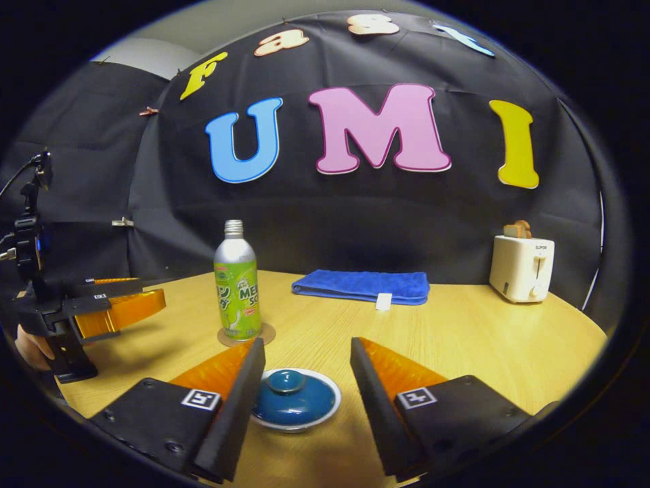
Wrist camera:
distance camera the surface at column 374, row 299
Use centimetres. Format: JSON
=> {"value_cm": 48.4}
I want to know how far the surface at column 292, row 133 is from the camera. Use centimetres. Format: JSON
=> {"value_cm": 60.8}
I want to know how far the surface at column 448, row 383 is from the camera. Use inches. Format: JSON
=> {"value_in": 2.5}
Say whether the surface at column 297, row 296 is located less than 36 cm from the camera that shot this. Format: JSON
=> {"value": false}
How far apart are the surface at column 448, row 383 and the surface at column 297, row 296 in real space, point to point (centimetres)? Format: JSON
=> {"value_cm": 49.1}
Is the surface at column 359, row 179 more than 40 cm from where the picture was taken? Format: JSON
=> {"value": true}
